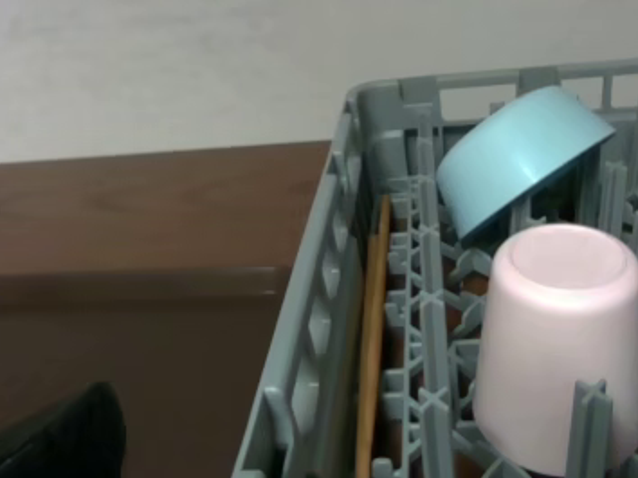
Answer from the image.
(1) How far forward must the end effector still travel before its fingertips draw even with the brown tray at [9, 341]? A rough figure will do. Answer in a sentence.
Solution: Along the gripper's pointing direction, the brown tray lies ahead of the fingertips by 10 in.
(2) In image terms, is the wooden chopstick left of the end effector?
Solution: yes
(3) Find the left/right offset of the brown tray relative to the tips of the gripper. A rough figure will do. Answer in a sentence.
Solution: The left-right offset of the brown tray with respect to the end effector is 10 in to the left.
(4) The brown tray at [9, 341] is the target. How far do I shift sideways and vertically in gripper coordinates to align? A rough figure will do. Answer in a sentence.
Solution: Move the gripper 10 in to the left and 7 in down.
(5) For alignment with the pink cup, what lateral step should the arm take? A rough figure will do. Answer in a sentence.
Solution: Compared with the fingertips, the pink cup sits off to the side by 2 in to the right.
